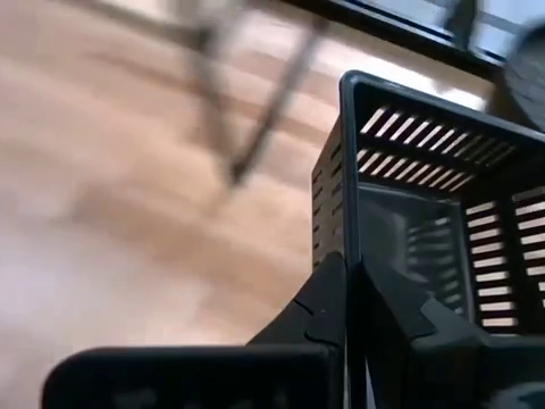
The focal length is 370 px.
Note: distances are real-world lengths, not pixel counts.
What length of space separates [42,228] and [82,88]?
12.6cm

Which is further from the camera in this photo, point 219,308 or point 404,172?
point 219,308

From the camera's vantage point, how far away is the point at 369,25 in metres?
0.367

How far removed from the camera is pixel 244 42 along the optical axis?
0.354 meters

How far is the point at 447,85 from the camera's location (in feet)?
1.108

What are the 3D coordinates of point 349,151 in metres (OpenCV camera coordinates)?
(0.025, -0.017, 0.116)

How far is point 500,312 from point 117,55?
357mm

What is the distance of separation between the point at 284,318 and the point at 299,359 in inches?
1.30

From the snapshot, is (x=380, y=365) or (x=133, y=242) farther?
(x=133, y=242)

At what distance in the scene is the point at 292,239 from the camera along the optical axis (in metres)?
0.279

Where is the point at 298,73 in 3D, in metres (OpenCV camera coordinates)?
(0.025, -0.122, 0.341)

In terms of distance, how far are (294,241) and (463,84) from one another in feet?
0.761

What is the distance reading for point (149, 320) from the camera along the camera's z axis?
25.7 centimetres

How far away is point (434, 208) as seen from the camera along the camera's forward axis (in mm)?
171

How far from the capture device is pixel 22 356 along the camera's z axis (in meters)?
0.248

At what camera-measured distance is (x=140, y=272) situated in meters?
0.269

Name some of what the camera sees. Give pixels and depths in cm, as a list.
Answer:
- black slatted plastic basket [458, 216]: 17.3 cm

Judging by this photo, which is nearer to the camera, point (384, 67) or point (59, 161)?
point (59, 161)
